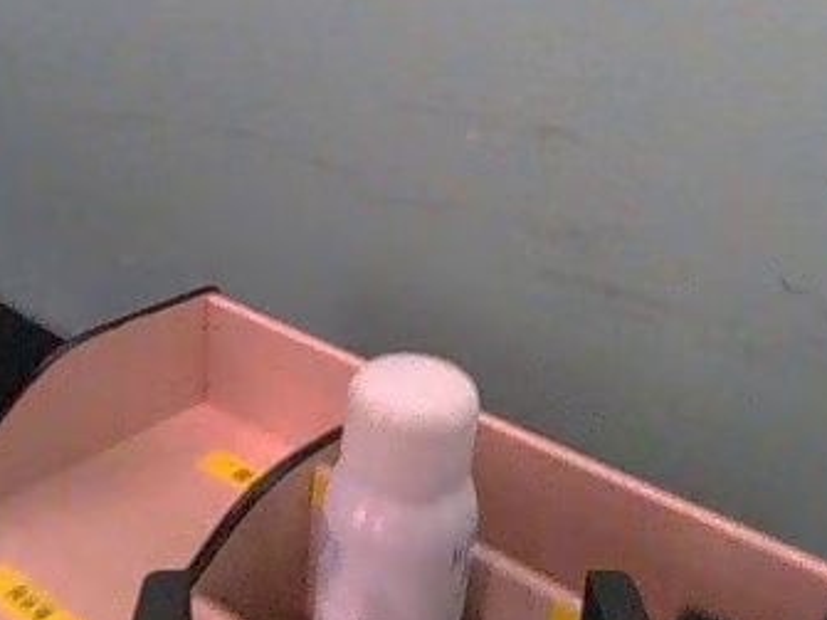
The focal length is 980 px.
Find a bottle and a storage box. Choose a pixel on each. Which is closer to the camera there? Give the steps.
Bottle: pixel (401, 517), depth ≈ 25.6 cm
Storage box: pixel (6, 576), depth ≈ 33.3 cm
Depths: 25.6 < 33.3
Answer: bottle
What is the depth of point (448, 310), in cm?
45.7
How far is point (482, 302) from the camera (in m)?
0.44
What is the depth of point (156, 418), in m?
0.43
